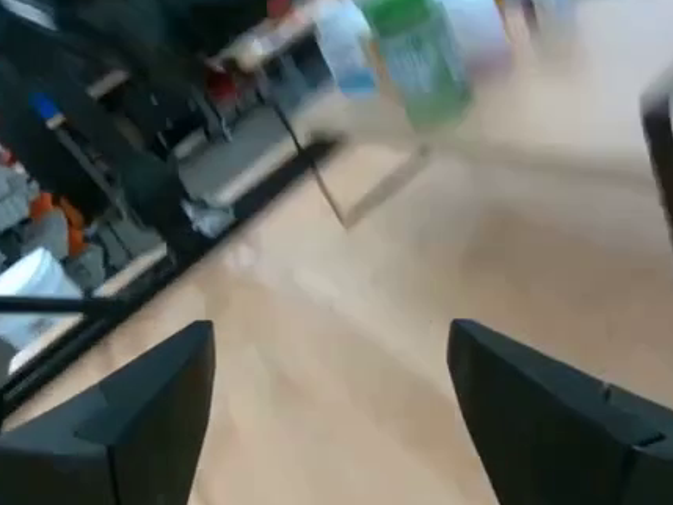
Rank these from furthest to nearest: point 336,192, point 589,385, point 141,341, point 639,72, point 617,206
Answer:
1. point 336,192
2. point 141,341
3. point 617,206
4. point 639,72
5. point 589,385

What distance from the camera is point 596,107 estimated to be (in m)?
0.287

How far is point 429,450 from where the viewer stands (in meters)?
0.343

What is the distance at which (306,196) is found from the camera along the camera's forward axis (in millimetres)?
736

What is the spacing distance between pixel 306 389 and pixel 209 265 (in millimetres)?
339

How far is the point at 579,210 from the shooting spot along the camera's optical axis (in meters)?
0.452

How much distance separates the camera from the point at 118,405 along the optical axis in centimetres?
6.4

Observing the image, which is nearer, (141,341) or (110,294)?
(141,341)

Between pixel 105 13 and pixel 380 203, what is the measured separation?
1.187 ft

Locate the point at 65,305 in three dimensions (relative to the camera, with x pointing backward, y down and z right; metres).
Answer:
(-0.654, 0.072, -0.371)

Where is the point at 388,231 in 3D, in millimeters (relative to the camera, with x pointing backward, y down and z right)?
(-565, -23, 54)

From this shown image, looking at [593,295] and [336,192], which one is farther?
[336,192]

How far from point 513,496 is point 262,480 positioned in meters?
0.339

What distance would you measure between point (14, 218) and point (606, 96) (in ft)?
8.845

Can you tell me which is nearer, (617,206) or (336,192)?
(617,206)

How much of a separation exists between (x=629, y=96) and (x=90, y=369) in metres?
0.648

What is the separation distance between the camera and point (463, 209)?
52.9 cm

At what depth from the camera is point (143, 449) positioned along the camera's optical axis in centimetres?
6.4

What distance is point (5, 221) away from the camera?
231.4cm

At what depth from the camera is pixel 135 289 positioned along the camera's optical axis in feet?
2.336

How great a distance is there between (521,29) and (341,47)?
151 millimetres

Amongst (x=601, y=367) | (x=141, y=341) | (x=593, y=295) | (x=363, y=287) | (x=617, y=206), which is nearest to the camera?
(x=601, y=367)

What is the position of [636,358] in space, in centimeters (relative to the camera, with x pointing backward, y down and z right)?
(-32.9, 6.5, 18.1)
